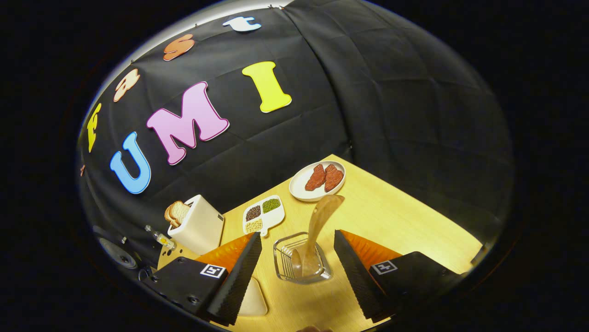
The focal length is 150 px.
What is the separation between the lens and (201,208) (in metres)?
0.430

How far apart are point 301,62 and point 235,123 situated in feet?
1.714

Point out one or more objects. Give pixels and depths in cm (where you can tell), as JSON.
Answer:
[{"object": "wooden spoon", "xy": [322, 214]}, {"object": "plate", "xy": [300, 186], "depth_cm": 50.7}, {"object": "pale dish", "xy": [254, 295]}, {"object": "white toaster", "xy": [198, 223], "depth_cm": 37.0}, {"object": "clear chopstick holder", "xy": [281, 260]}, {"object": "wooden table", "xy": [405, 216], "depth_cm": 23.9}]

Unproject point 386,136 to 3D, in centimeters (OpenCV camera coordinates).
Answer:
(48.2, -19.8, 66.5)

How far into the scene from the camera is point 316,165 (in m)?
0.552

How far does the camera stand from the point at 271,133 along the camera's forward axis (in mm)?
658

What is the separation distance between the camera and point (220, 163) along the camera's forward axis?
60.2 cm

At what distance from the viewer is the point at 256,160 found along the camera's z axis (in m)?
0.666

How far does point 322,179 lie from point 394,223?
0.272m

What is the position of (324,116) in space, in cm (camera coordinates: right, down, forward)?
(15.0, -32.1, 74.1)

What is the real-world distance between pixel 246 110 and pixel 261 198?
430 mm

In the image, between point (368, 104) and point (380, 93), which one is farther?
point (368, 104)

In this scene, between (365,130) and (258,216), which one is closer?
(258,216)

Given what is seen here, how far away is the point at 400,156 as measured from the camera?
2.173ft

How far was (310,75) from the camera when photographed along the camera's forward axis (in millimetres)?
644

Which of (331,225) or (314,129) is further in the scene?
(314,129)

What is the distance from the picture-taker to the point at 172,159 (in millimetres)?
496

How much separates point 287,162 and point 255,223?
39.4 centimetres
